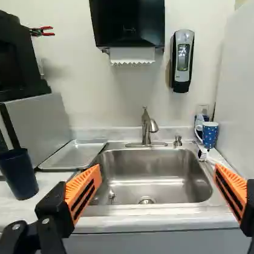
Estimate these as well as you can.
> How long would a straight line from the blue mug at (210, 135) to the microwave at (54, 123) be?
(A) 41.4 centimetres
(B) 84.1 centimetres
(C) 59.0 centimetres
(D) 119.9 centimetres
(B) 84.1 centimetres
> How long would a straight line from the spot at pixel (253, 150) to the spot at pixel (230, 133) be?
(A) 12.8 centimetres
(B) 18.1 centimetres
(B) 18.1 centimetres
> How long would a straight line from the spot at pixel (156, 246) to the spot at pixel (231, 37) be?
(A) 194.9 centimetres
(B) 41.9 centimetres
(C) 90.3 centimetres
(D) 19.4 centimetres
(C) 90.3 centimetres
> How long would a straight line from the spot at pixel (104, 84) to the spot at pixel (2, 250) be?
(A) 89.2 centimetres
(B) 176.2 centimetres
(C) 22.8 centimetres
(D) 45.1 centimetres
(A) 89.2 centimetres
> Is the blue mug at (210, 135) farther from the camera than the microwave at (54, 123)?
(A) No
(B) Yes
(A) No
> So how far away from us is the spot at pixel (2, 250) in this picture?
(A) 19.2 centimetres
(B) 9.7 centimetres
(B) 9.7 centimetres
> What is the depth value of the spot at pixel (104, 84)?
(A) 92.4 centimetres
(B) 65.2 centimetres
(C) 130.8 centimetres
(A) 92.4 centimetres
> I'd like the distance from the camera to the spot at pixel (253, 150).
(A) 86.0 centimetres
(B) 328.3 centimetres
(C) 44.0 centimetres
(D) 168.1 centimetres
(C) 44.0 centimetres
